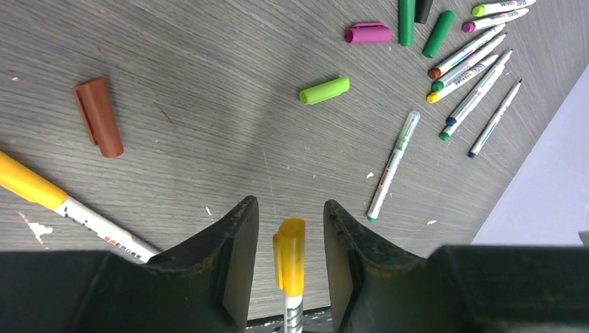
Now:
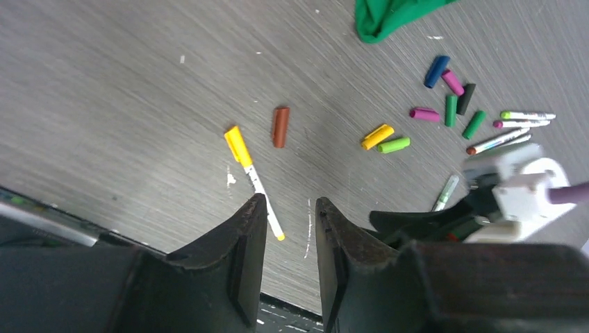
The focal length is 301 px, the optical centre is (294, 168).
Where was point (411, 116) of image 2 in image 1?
[347, 40]
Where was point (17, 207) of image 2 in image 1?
out of view
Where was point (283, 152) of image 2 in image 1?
[131, 157]
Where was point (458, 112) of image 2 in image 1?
[417, 20]
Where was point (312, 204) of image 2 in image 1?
[215, 211]
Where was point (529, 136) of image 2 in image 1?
[503, 35]
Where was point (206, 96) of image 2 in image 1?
out of view
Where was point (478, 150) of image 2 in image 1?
[443, 70]
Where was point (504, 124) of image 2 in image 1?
[477, 25]
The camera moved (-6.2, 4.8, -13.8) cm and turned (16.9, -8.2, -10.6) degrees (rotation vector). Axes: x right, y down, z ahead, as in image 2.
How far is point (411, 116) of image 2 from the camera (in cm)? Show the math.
Same point in image 1: (347, 40)
Lens distortion: small
Corrected for the turn = (347, 40) rotated by (-16.9, 8.2, 10.6) degrees = (402, 147)
Disparity in y = 147 - 116 = 31 px
Pixels from centre = 147 - 168 = -21 px
Depth = (focal length × move down - pixels from centre × move ahead) / disparity = (301 × 4.8 - (-21) × (-13.8)) / 31 = (1444.8 - 289.8) / 31 = 1155 / 31 = 37.3 cm
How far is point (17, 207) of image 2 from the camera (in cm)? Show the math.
Same point in image 1: out of view, so can't triangulate
Estimated depth ≈ 24.4 cm
